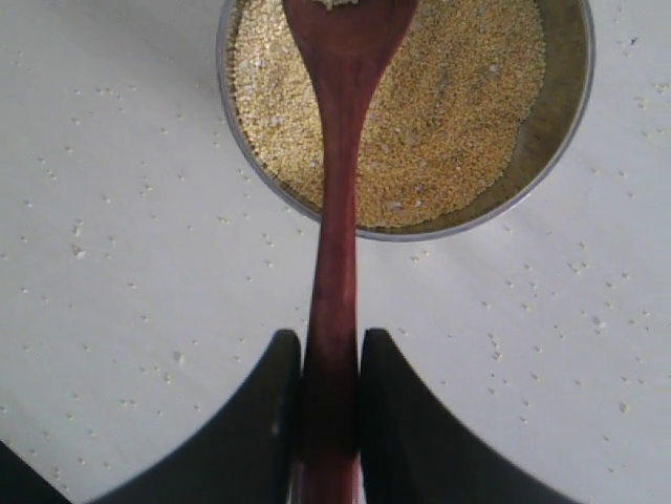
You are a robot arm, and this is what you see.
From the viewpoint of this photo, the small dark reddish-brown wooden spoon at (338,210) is 12 cm away.
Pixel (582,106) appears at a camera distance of 19 cm.
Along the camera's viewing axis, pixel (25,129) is 26 cm out.
